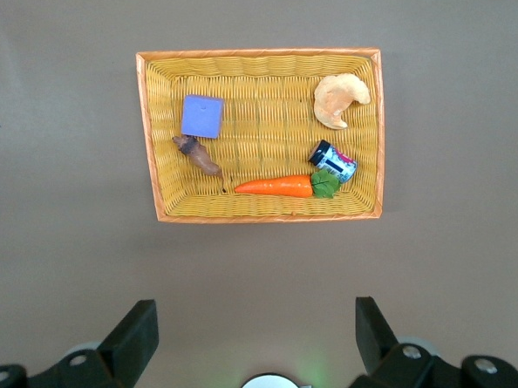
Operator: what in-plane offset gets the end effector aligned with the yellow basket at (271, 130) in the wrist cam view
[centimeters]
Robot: Right by 0.0 cm, up by 9.6 cm.
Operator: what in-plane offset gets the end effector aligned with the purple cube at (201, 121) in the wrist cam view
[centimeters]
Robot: Left by 11.2 cm, up by 10.9 cm.
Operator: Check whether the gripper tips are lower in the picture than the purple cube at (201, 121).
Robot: Yes.
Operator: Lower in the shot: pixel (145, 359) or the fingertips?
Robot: Pixel (145, 359).
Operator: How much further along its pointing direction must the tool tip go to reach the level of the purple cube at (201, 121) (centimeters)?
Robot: About 39.9 cm.
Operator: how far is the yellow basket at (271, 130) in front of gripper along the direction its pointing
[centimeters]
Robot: About 42.7 cm.
